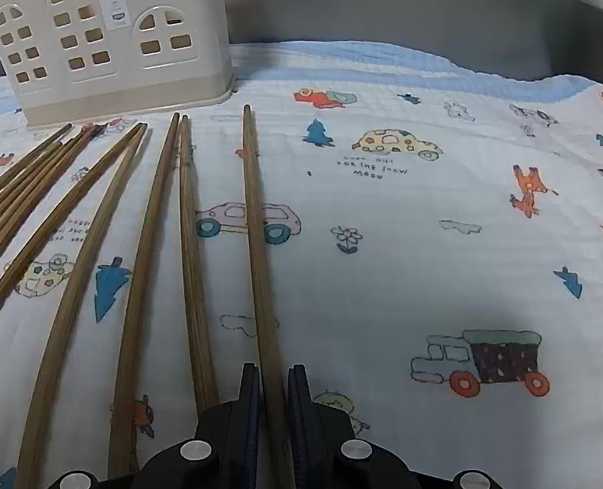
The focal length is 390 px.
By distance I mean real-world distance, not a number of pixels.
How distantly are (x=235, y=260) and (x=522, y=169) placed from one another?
184 millimetres

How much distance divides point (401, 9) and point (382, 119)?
0.535 feet

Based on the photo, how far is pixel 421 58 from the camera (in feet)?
1.102

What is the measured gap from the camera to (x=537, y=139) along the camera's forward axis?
0.803 feet

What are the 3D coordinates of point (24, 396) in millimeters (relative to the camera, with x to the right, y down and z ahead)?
(-108, 58, 115)

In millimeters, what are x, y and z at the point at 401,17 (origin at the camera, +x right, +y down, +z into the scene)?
(100, -220, 322)

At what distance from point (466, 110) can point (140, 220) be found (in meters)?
0.242

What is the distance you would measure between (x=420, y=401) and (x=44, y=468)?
13.6cm

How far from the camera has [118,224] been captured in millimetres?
180

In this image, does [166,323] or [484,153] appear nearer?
[166,323]

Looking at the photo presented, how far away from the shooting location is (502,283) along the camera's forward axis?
0.509 ft

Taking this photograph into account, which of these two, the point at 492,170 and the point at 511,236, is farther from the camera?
the point at 492,170

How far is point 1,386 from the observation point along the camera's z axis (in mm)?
116

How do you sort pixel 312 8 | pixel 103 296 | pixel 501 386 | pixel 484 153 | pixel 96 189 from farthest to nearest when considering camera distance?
pixel 312 8 → pixel 484 153 → pixel 96 189 → pixel 103 296 → pixel 501 386

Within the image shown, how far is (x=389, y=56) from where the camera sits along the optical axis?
334mm

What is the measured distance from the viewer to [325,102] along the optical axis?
26.8cm

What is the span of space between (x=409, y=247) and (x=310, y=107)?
0.461ft

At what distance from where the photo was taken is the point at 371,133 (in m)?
0.236

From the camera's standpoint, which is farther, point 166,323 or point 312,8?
point 312,8

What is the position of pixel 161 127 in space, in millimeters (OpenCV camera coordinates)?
(-95, -83, 248)

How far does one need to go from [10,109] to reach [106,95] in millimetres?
183

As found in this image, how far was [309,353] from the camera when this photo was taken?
134 millimetres

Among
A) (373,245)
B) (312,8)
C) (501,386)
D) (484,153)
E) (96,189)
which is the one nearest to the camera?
(501,386)
